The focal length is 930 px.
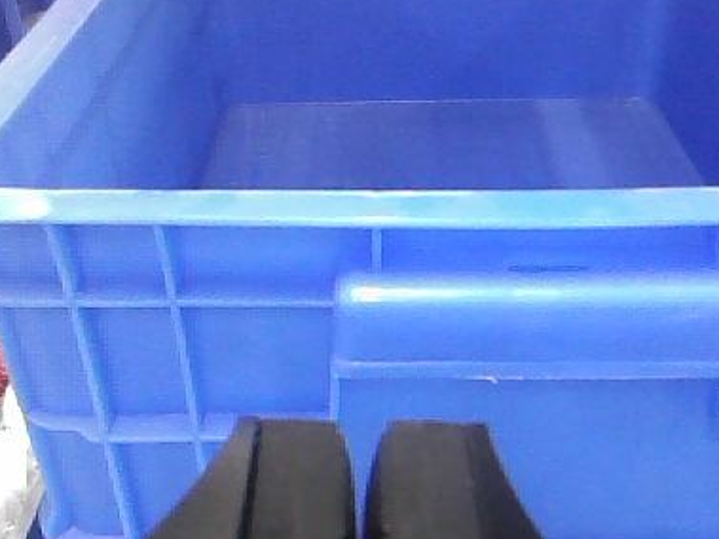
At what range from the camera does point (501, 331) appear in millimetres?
235

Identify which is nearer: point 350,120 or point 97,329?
point 97,329

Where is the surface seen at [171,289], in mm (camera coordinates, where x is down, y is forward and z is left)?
(5, 244, 49)

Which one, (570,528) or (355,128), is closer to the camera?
(570,528)

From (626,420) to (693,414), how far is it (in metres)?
0.019

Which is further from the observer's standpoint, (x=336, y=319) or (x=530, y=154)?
(x=530, y=154)

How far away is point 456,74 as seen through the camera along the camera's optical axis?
589 mm

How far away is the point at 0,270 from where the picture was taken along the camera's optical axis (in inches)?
9.34

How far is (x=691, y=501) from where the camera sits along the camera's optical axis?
28.3 cm

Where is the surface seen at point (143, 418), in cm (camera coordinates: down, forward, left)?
(4.4, 27.7, 6.4)

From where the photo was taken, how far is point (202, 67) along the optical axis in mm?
539

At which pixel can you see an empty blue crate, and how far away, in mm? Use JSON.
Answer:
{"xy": [505, 342], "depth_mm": 236}

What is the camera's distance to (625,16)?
606 mm

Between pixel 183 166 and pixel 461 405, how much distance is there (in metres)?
0.310

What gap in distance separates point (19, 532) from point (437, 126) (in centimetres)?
33.3

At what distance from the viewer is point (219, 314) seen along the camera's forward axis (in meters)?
0.246

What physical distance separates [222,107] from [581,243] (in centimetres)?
41.1

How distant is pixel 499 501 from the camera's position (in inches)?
3.79
